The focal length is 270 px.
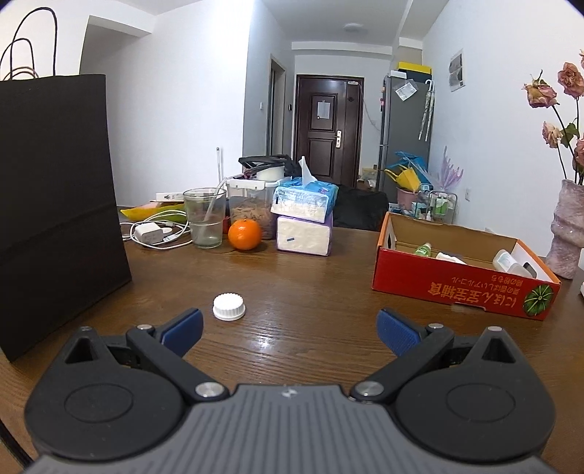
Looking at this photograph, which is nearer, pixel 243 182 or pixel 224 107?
pixel 243 182

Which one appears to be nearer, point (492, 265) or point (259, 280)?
point (259, 280)

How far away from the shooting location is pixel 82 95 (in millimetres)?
250

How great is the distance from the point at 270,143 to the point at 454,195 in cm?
267.3

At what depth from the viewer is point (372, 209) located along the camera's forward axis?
175.0 centimetres

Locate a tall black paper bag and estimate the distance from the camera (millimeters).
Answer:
(58, 204), 251 millimeters

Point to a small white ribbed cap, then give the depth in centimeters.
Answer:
[229,306], 32.9 centimeters

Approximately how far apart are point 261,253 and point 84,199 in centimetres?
33.0

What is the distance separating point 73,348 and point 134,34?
13.190 feet

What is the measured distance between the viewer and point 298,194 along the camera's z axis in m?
0.50

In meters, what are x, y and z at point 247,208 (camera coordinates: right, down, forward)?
(-0.093, -0.074, 0.570)

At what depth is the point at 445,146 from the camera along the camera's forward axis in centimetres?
221.6

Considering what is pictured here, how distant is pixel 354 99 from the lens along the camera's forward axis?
14.015ft

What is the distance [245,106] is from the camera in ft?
8.54

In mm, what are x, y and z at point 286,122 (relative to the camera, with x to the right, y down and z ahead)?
(-78, -2004, 4237)

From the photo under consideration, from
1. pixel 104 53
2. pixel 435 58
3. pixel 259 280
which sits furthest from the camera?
pixel 104 53

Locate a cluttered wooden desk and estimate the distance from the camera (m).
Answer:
(299,292), 0.400 m

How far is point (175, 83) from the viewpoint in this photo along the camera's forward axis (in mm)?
2553

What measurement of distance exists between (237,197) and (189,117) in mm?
2686

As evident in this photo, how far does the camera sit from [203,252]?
512mm
